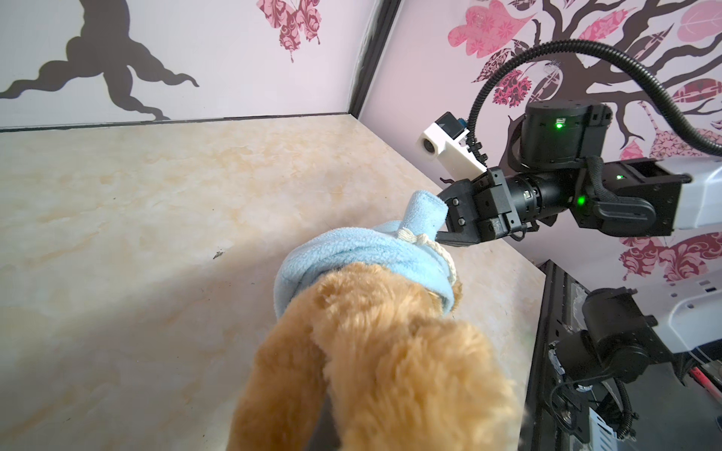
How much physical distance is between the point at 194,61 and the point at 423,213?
0.552 m

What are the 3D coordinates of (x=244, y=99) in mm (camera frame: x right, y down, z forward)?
(-281, -251, 588)

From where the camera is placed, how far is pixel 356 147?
2.247 feet

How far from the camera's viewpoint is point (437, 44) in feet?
2.249

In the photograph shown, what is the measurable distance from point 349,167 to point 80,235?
44.8cm

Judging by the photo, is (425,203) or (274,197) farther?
(274,197)

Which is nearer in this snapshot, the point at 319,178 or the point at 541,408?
the point at 541,408

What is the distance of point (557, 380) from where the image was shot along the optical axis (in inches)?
15.24

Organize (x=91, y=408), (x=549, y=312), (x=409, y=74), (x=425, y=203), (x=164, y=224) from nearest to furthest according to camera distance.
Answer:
(x=425, y=203) → (x=91, y=408) → (x=164, y=224) → (x=549, y=312) → (x=409, y=74)

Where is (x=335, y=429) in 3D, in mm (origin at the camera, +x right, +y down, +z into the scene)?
(-7, 50, 62)

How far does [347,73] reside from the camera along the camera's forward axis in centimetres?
79.7

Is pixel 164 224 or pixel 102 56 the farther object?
pixel 102 56

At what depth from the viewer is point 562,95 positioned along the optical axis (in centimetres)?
56.0

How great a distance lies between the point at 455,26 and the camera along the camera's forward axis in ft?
2.127

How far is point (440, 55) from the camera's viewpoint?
27.14 inches

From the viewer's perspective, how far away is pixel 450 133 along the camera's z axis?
292mm

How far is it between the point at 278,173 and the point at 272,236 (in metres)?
0.153

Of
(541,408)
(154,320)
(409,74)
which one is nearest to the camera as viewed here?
(154,320)

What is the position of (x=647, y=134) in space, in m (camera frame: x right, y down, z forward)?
(0.562, -0.148, 0.500)

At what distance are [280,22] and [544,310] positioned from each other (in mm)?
804

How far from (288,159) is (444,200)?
367mm

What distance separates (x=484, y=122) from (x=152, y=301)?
745 millimetres

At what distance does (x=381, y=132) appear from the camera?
0.869 meters
